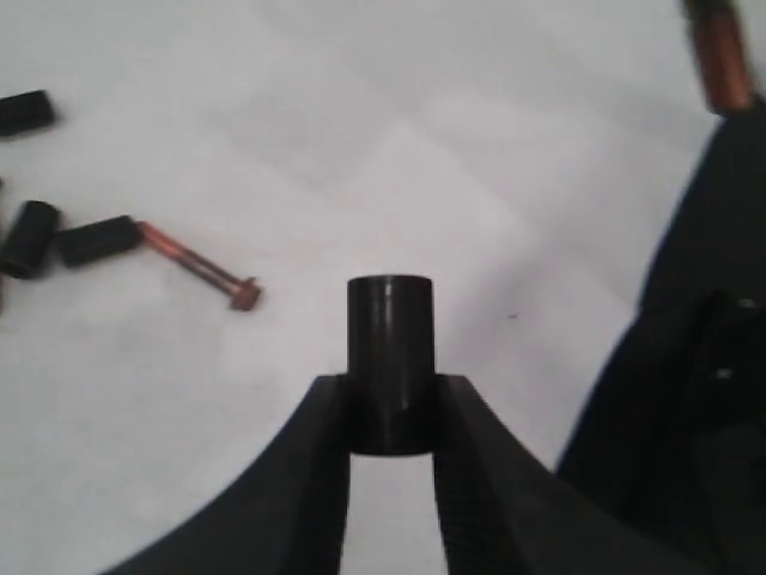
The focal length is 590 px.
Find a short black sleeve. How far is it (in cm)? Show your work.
Position in the image: (391, 321)
Edge pixels: (391, 274), (391, 455)
Apparent size = 455 − 274 = 181 px
Actual size ≈ 3.3 cm
Distance = focal length × actual size ÷ apparent size = 590 × 3.3 ÷ 181 = 10.8 cm
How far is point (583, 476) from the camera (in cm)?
31.3
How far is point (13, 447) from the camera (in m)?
0.238
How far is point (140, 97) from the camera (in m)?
0.322
